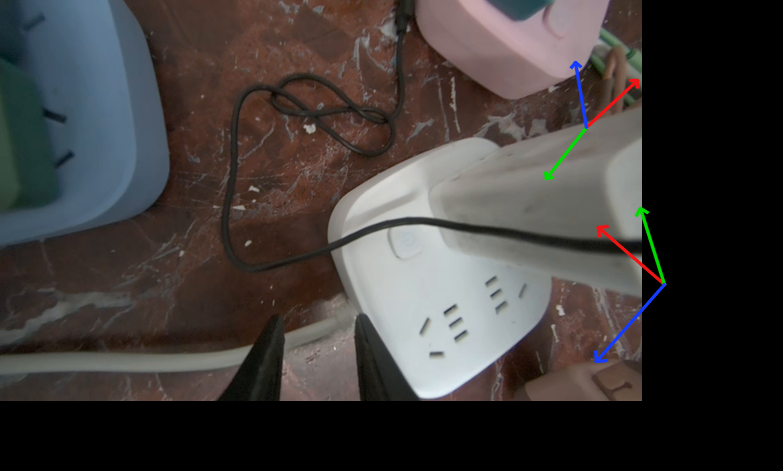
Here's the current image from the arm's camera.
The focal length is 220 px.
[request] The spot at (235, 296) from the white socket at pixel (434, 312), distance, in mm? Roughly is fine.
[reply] approx. 94 millimeters
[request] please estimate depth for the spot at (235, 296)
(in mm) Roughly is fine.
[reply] approx. 113 millimeters
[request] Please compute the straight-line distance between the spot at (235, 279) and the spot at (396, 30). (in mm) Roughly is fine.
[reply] approx. 154 millimeters
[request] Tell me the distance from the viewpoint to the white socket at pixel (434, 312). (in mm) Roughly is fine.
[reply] approx. 100 millimeters
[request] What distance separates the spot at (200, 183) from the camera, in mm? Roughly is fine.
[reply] approx. 110 millimeters
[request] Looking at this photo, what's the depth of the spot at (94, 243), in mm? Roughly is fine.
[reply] approx. 101 millimeters
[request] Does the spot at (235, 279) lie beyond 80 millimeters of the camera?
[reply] yep
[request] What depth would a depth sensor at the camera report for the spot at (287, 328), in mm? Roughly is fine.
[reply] approx. 118 millimeters
